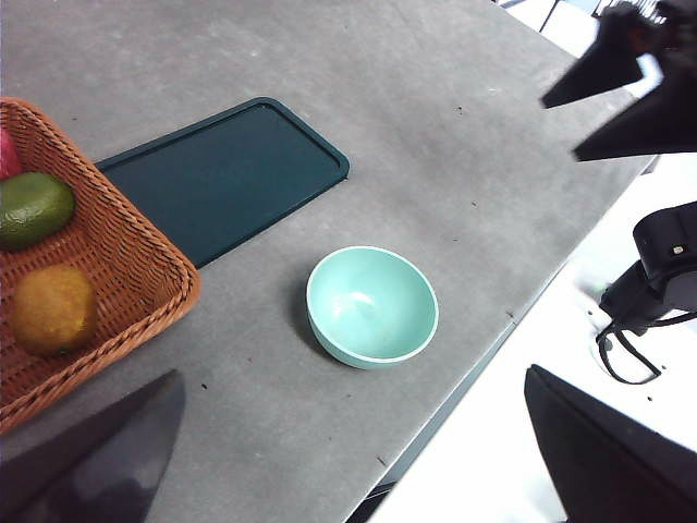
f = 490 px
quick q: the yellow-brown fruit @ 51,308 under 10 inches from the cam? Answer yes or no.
no
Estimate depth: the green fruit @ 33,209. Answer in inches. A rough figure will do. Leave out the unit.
16
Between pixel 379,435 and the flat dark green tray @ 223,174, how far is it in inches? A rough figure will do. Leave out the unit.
13
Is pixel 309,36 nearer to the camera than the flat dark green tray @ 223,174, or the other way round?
flat dark green tray @ 223,174
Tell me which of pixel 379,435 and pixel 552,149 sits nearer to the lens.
pixel 379,435
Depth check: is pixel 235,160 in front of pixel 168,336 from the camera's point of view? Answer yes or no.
no
